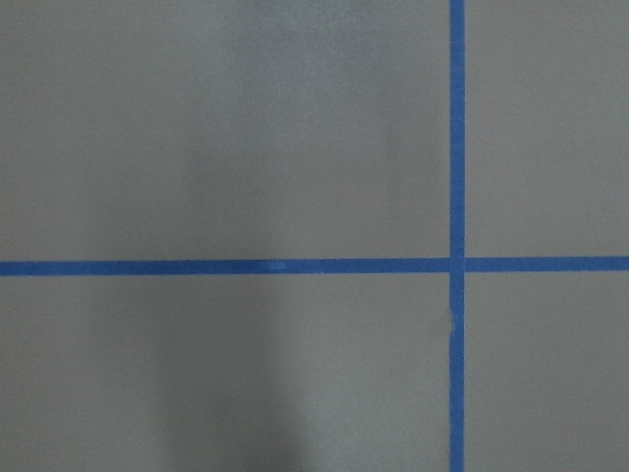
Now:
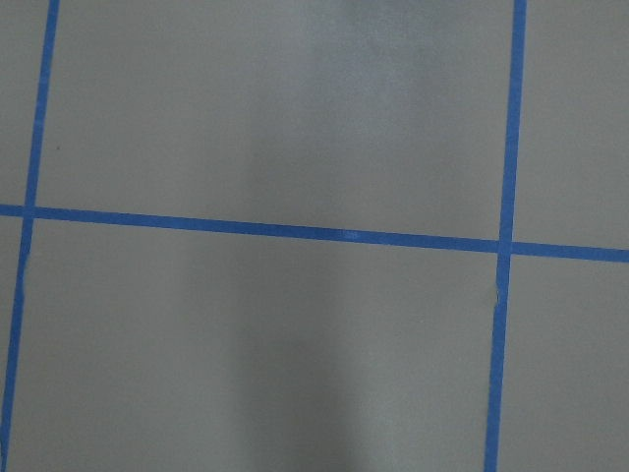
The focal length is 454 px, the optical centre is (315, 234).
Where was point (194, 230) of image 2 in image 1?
[80, 275]
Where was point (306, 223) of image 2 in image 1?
[221, 256]
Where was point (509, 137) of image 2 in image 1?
[454, 134]
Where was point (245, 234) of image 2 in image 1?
[146, 275]
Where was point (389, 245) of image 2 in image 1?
[323, 273]
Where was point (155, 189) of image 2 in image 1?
[25, 227]
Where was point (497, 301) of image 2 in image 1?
[453, 328]
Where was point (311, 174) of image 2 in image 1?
[221, 195]
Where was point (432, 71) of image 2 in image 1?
[359, 59]
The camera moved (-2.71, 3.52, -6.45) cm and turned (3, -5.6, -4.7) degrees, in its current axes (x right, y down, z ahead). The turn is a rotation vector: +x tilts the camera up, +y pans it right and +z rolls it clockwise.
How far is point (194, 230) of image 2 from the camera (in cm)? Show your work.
Match in image 1: (80, 275)
Lens distortion: small
With the camera's turn undone = (80, 275) rotated by (-3, 5.6, 4.7) degrees = (129, 280)
Parallax in x = 129 - 194 = -65 px
Pixels from centre = 129 - 315 = -186 px
Depth = (focal length * move right - pixels from centre * move ahead) / parallax = (454 * (-2.71) - (-186) * (-6.45)) / (-65) = (-1230.34 - 1199.7) / (-65) = -2430.04 / (-65) = 37.4 cm
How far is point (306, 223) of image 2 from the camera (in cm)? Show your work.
Match in image 1: (221, 256)
Lens distortion: small
With the camera's turn undone = (221, 256) rotated by (-3, 5.6, 4.7) degrees = (264, 273)
Parallax in y = 273 - 223 = 50 px
Pixels from centre = 273 - 234 = 39 px
Depth = (focal length * move down - pixels from centre * move ahead) / parallax = (454 * 3.52 - 39 * (-6.45)) / 50 = (1598.08 - (-251.55)) / 50 = 1849.63 / 50 = 37.0 cm
